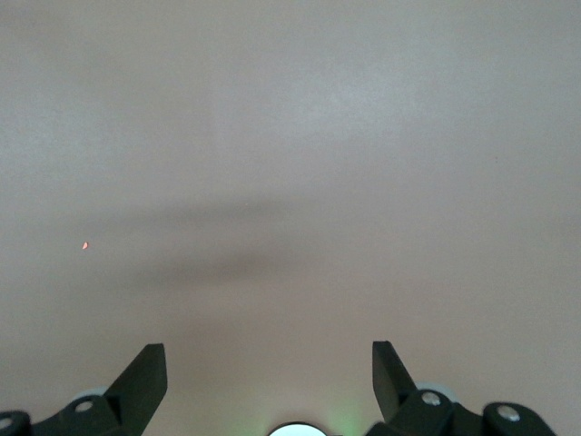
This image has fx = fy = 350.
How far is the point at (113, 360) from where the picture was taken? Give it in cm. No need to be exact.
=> Around 69 cm.
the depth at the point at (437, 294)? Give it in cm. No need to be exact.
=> Around 65 cm.
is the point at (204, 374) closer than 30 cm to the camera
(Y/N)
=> N.
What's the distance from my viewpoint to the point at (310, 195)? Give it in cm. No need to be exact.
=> Around 61 cm.
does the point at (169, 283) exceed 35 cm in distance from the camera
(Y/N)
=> Y.
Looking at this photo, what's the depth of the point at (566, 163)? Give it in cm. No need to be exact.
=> Around 59 cm.
